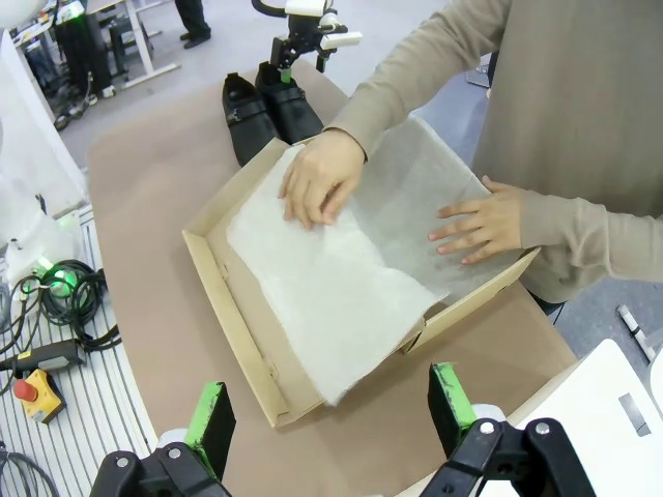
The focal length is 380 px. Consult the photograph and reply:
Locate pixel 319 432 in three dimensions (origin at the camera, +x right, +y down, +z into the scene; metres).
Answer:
(-0.016, 0.227, 0.449)

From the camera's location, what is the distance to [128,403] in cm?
57.9

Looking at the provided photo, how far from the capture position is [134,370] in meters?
0.48

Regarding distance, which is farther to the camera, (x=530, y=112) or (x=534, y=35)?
(x=530, y=112)

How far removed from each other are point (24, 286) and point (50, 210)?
135.9cm

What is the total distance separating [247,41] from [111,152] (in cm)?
254.2

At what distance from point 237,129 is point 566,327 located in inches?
58.69

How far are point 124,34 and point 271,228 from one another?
3.26 meters

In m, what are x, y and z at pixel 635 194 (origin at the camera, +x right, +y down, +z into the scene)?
(0.398, -0.082, 0.375)

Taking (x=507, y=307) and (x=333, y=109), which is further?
(x=333, y=109)

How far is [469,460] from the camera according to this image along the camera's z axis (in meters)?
0.08

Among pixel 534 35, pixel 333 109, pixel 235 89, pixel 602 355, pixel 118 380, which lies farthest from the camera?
pixel 333 109

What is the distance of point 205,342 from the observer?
0.51 meters

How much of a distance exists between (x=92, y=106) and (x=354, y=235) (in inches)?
111.69

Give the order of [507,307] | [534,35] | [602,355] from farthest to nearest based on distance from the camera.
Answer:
[507,307], [534,35], [602,355]

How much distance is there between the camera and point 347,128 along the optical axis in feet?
1.49

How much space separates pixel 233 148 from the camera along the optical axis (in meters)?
0.69

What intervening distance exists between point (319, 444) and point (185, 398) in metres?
0.19

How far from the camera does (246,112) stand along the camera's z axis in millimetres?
650

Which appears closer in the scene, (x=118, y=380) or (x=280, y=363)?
(x=280, y=363)

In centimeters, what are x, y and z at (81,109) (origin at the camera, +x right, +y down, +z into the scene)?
(-186.0, -109.1, 220.2)

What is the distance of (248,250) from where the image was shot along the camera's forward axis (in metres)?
0.54

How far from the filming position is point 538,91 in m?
0.43
